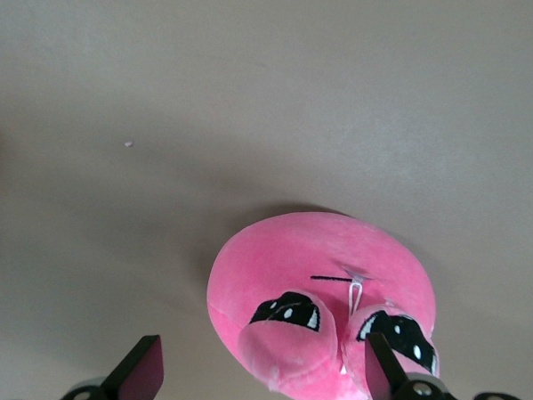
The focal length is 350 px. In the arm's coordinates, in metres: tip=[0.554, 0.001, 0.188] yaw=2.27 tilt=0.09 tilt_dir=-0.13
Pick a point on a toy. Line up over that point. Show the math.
Toy: at (303, 282)
Spot straight below the gripper: (267, 323)
Gap right in the picture ≈ 0.019 m
Gap up in the picture ≈ 0.007 m
Picture right, in the arm's axes = (cos(yaw), sin(yaw)) = (cos(2.27), sin(2.27)) = (-0.644, 0.765)
Picture up, in the arm's axes = (-sin(yaw), cos(yaw)) = (-0.765, -0.644)
Move = gap right × picture right + gap up × picture up = 0.019 × (-0.644, 0.765) + 0.007 × (-0.765, -0.644) = (-0.018, 0.010) m
Target = tip + move = (0.554, 0.001) + (-0.018, 0.010) = (0.536, 0.011) m
Distance to move = √((-0.018)² + 0.010²) = 0.021 m
Lined up before moving (within 0.02 m)? 0.021 ≥ 0.02, so no
